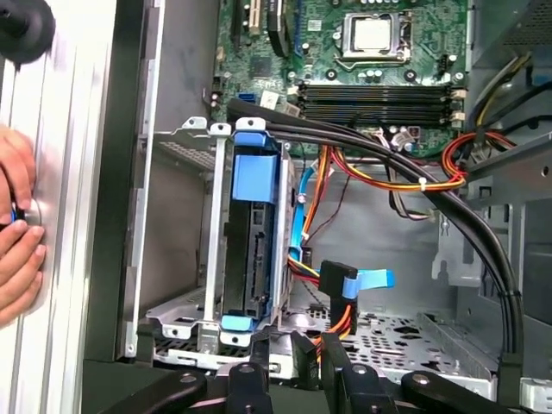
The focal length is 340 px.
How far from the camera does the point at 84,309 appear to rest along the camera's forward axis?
0.388 m

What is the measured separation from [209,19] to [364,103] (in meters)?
0.179

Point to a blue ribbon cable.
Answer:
(367, 280)

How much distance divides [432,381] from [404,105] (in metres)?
0.280

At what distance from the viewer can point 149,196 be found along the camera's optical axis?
0.806 ft

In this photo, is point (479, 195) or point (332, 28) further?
point (332, 28)

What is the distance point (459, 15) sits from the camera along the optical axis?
12.81 inches

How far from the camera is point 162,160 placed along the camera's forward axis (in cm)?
26.4

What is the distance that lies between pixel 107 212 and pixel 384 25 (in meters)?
0.304

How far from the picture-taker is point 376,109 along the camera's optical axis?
32.5cm

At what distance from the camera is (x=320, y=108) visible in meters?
0.333

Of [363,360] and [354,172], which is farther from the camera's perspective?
[354,172]

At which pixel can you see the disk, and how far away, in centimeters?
(254, 251), 20.0 centimeters

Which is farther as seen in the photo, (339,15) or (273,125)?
(339,15)

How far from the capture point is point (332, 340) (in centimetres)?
13.8

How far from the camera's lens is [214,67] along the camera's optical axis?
358 mm

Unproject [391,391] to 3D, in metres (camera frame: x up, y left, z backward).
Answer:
(-0.057, -0.036, -0.107)

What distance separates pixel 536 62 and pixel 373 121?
0.159 meters

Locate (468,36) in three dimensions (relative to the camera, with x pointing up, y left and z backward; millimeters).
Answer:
(170, -187, -328)
